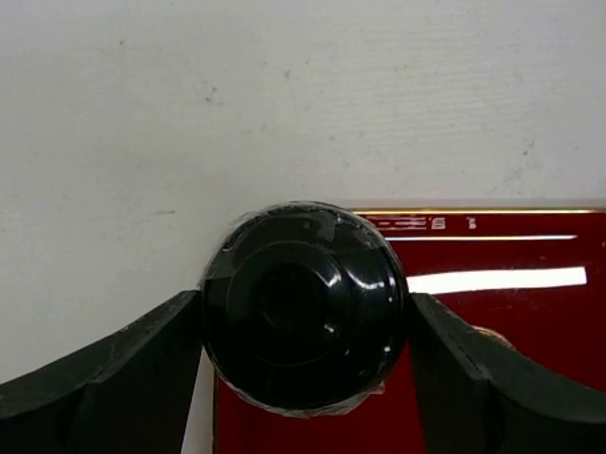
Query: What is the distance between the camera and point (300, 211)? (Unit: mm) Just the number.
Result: 142
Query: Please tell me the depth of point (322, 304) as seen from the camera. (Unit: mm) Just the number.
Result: 129
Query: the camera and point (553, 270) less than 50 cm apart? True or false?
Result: true
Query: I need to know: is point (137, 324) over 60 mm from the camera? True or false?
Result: true
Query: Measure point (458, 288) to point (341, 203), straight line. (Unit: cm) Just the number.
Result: 7.3
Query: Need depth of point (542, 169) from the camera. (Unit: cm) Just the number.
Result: 27.4
